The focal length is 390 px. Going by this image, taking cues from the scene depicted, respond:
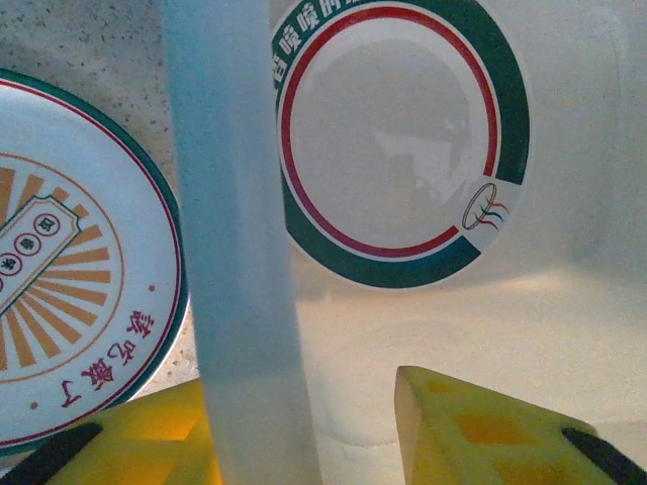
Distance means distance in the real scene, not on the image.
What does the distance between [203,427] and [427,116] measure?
0.747 ft

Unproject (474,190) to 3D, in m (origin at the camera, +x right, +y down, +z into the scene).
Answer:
(0.099, -0.034, 0.258)

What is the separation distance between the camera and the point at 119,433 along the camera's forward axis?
0.199ft

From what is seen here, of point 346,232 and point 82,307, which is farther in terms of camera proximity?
point 346,232

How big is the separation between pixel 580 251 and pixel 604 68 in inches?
5.30

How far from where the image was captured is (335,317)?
0.247 m

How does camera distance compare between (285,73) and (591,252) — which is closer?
(285,73)

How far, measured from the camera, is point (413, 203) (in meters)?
0.248

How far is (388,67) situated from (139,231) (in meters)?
0.170

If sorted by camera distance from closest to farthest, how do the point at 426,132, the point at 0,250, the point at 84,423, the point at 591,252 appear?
the point at 84,423, the point at 0,250, the point at 426,132, the point at 591,252

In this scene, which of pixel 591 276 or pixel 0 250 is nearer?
pixel 0 250

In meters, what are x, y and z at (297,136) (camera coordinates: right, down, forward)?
(-0.015, -0.060, 0.223)

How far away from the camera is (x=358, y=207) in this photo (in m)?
0.238

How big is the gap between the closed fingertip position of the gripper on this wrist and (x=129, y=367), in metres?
0.152

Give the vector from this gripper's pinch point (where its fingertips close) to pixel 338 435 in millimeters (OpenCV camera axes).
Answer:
(8, 94, 165)

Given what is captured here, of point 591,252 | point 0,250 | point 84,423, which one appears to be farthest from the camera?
point 591,252

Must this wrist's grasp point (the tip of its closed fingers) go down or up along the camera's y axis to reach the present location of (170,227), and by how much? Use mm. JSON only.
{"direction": "up", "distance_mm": 41}

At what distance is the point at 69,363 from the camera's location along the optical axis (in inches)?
7.89

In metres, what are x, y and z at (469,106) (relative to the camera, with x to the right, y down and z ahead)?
(0.094, -0.087, 0.251)

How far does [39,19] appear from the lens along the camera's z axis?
18.3cm

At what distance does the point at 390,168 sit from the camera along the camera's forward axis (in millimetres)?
241

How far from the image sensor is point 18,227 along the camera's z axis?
187mm

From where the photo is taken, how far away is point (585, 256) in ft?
0.990

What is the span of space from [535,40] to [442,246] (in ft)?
0.502

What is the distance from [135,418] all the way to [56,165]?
17.1 cm

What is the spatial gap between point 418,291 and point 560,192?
5.16 inches

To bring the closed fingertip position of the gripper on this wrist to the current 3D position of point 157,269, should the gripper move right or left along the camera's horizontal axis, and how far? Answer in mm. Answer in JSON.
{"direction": "left", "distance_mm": 87}
